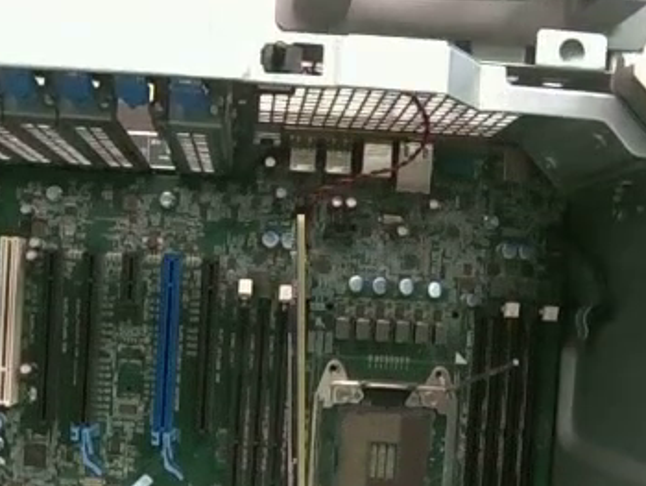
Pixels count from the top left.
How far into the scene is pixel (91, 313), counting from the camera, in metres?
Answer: 0.370 m
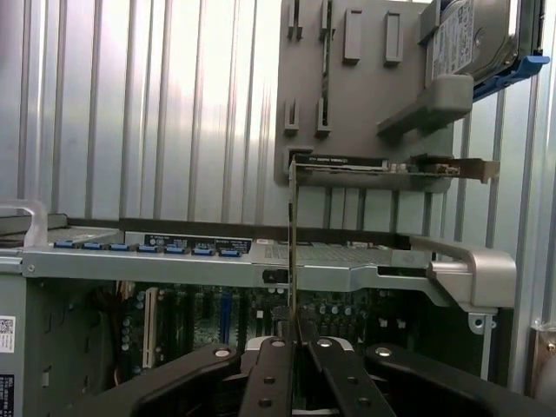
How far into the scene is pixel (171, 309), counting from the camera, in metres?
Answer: 0.382 m
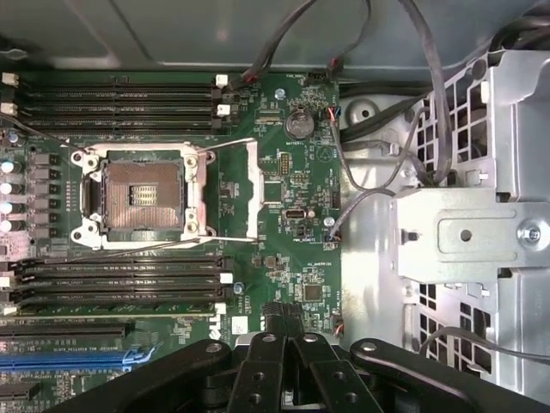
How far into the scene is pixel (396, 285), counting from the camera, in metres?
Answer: 0.272 m
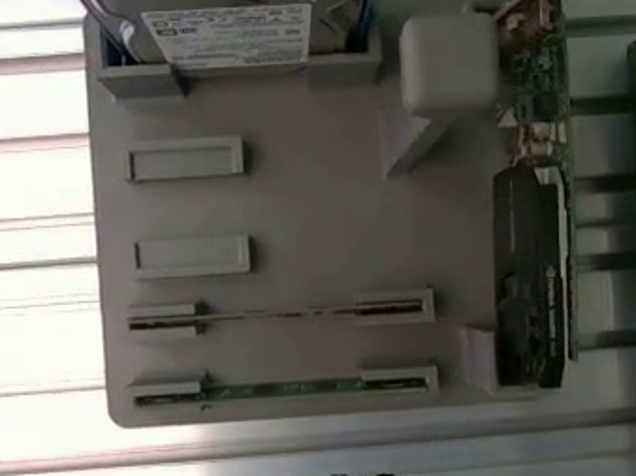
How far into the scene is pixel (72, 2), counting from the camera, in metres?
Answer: 0.374 m
